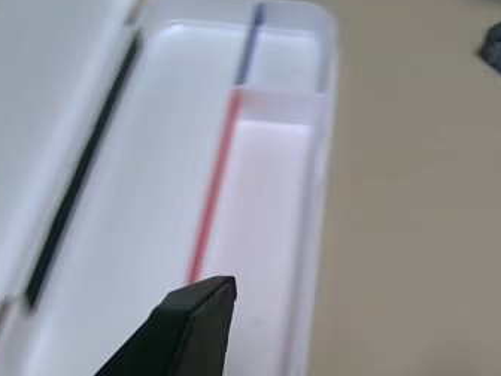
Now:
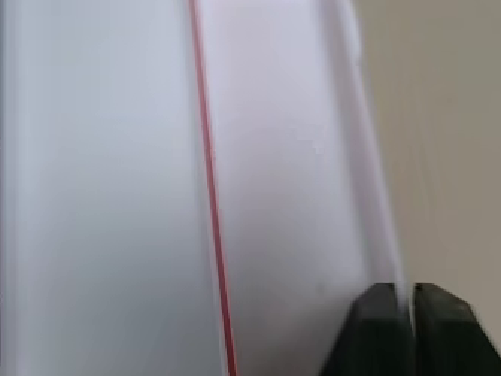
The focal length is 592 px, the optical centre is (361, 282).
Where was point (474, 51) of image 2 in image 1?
[421, 182]
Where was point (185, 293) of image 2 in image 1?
hidden
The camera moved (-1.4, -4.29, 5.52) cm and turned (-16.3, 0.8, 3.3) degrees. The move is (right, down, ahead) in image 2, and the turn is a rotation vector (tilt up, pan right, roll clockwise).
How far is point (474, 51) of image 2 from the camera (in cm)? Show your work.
Match in image 1: (421, 182)
Lens distortion: small
Corrected for the turn = (421, 182) rotated by (16.3, -0.8, -3.3) degrees = (406, -8)
Disparity in x = 406 − 474 = -68 px
Pixels from centre = 406 − 361 = 45 px
Depth = (focal length × move right − pixels from centre × move ahead) ÷ disparity = (592 × (-1.4) − 45 × 5.52) ÷ (-68) = (-828.8 − 248.4) ÷ (-68) = -1077.2 ÷ (-68) = 15.8 cm
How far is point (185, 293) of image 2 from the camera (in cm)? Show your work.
Match in image 1: hidden, so can't triangulate
Depth by eye ≈ 12.2 cm
